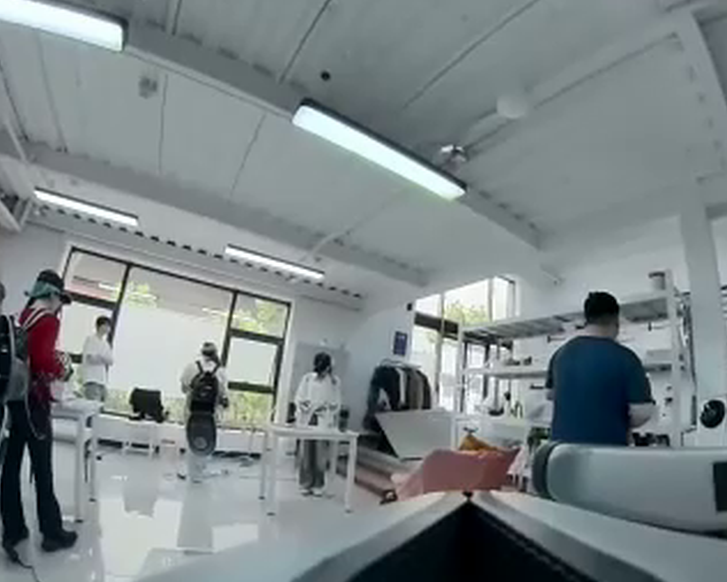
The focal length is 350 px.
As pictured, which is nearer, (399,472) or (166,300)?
(399,472)

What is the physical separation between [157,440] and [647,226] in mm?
5838

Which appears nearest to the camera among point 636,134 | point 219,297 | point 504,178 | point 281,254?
point 636,134

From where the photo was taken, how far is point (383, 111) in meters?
2.166

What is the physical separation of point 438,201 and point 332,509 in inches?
121.31

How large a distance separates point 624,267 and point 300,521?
6672mm

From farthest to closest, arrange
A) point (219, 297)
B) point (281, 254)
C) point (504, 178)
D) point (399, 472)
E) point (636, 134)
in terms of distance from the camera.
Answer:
point (219, 297), point (281, 254), point (399, 472), point (504, 178), point (636, 134)

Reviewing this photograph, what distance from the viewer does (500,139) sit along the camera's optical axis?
6.931ft

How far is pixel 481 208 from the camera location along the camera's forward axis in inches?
109.34

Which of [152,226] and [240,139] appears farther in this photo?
[152,226]

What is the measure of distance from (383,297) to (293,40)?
14.457ft

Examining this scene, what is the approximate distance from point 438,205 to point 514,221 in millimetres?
724

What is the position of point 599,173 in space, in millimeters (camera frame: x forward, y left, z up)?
(2162, -1724, 946)

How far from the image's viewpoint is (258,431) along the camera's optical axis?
5.236 metres

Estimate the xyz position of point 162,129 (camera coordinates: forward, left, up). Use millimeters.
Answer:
(2655, 1656, 1275)

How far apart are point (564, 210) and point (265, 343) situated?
192.39 inches

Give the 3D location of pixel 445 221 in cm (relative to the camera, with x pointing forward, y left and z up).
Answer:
(340.1, -79.7, 70.7)

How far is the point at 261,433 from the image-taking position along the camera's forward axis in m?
5.222

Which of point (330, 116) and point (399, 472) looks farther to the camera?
point (399, 472)

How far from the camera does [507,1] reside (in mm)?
1275

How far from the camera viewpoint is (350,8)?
1.524 m

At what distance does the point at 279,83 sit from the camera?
2.061 m

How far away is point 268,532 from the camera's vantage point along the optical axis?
93.37 inches
